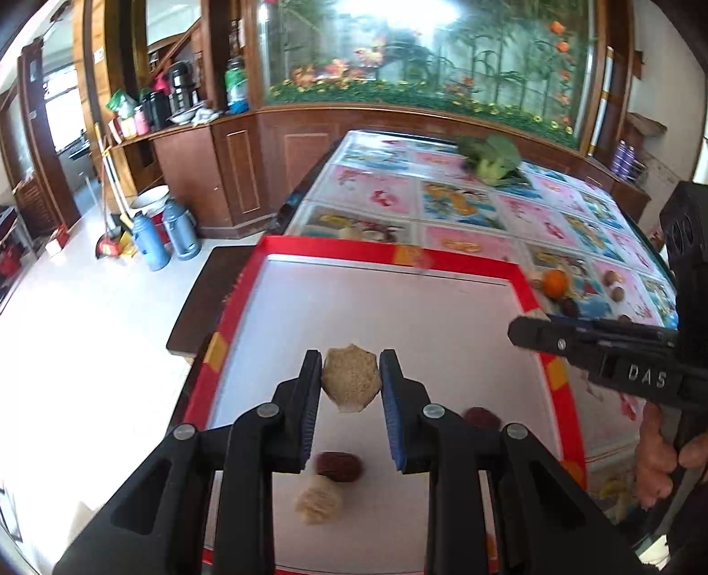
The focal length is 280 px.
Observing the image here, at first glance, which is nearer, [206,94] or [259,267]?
[259,267]

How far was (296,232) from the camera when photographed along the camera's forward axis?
30.0 cm

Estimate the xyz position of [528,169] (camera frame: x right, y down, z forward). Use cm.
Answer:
(41.7, -28.1, 52.6)

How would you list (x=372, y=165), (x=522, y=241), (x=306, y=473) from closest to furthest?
(x=306, y=473) < (x=522, y=241) < (x=372, y=165)

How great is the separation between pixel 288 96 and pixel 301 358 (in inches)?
53.54

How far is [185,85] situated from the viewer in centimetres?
104.0

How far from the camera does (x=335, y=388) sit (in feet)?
0.33

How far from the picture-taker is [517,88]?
0.94 m

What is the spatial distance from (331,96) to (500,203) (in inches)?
42.31

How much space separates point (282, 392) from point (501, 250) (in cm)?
31.6

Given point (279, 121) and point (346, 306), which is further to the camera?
point (279, 121)

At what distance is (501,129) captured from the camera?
1.03 m

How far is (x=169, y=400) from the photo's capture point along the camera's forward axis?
2.730ft

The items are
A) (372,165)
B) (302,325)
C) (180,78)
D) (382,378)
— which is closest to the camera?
(382,378)

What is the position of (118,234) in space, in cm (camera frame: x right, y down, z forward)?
(-170.8, -39.4, 146.0)

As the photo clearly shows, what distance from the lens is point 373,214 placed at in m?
0.35

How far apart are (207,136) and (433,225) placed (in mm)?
1237

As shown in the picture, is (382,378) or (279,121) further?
(279,121)

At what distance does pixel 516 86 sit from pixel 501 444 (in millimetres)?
1574

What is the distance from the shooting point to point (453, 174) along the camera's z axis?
46.8cm

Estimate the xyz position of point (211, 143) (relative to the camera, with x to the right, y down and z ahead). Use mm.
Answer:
(-674, -689, 1075)

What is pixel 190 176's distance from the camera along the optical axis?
47.89 inches

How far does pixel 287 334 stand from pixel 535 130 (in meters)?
1.55
